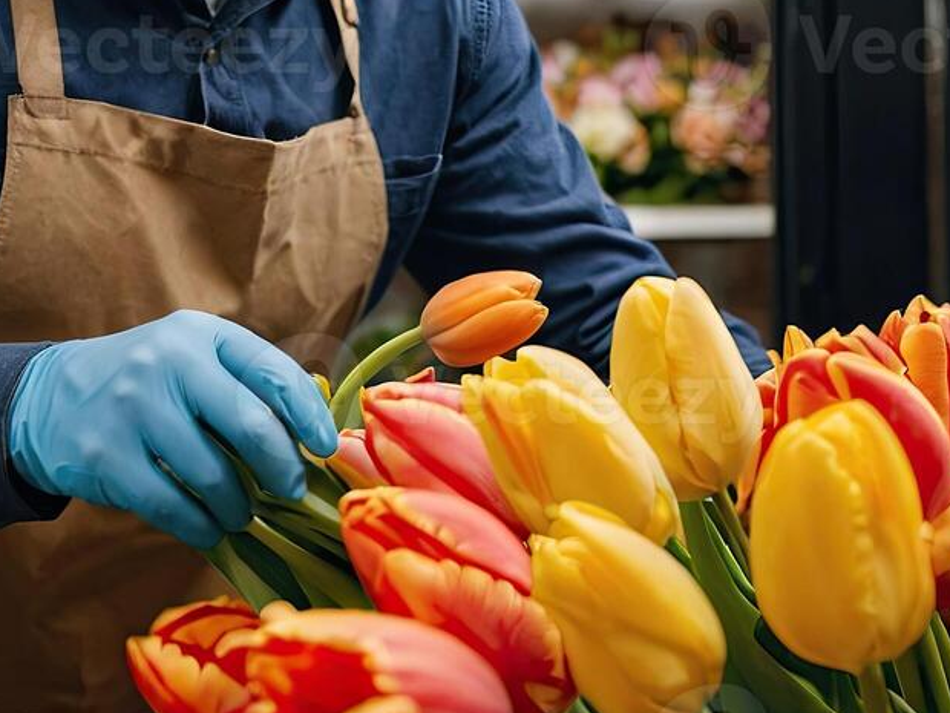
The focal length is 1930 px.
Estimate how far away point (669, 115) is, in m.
2.682
